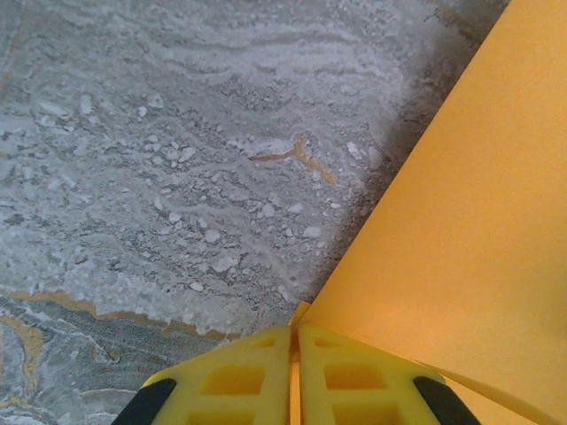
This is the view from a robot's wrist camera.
The spot at (17, 69) or the spot at (522, 192), farther from camera? Format: JSON -> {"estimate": "spot at (522, 192)"}
distance from camera to the spot at (91, 159), in mm? No need to be exact. Format: JSON -> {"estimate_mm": 74}
Depth of the spot at (378, 40) from the viewer, in mm? No need to be exact. Format: JSON -> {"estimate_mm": 80}
Kindly provide the distance between the spot at (0, 314) and the spot at (91, 159). Give it in mm. No need to be exact. Format: JSON -> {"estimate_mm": 41}
camera to the spot at (0, 314) distance pls
Give it in mm. No need to be exact. Format: JSON -> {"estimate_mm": 78}
